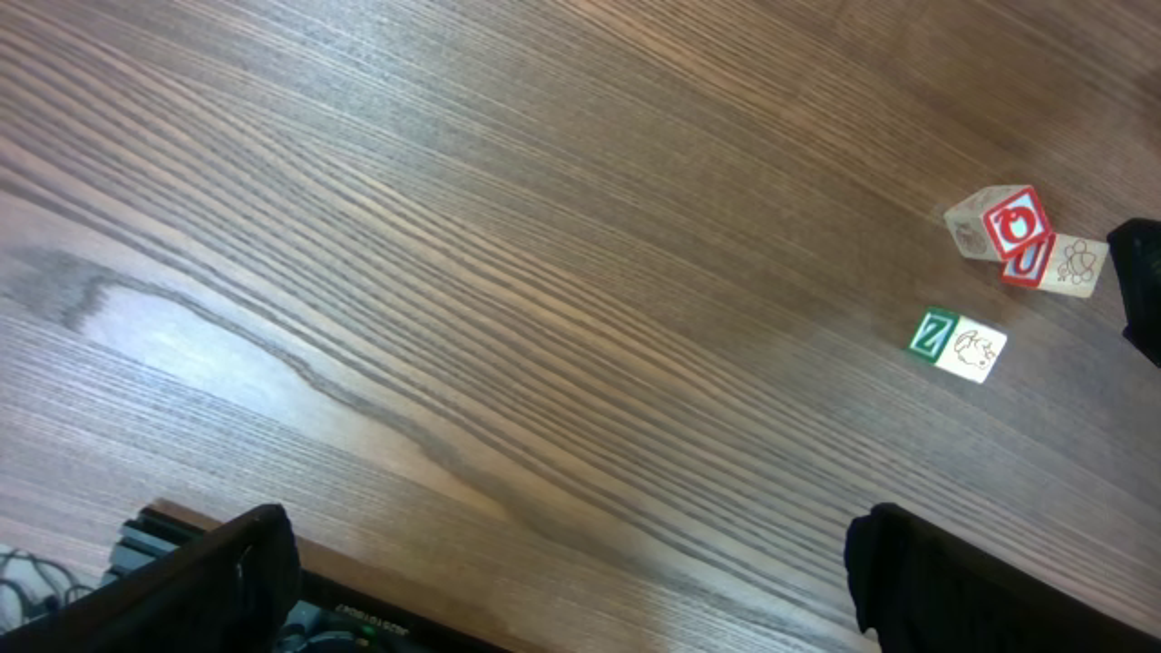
Measured across, the pale wooden cube at (1058, 265) comes to 30 mm.
From one end to the other, the pale wooden cube at (1058, 265) is roughly 44 mm.
The depth at the pale wooden cube at (1058, 265) is 306 mm.
The real-world distance between the pale wooden cube at (1058, 265) and the red-faced cube at (998, 224) is approximately 42 mm.
